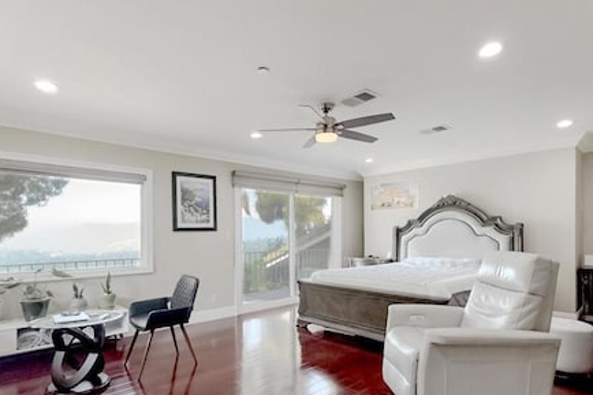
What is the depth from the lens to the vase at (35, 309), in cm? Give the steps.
Opposite edges: (20, 304), (49, 304)
Physical span across the view ≈ 29.2 cm
Span in pixels = 49 - 20 = 29 px
Focal length ≈ 370 px
Depth = focal length × physical span / span in pixels = 370 × 29.2 / 29 = 372.6 cm
